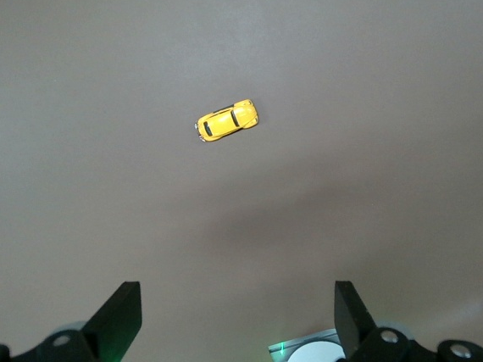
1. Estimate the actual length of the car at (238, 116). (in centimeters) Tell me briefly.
close to 10.5cm
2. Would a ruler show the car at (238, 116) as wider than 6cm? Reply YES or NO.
NO
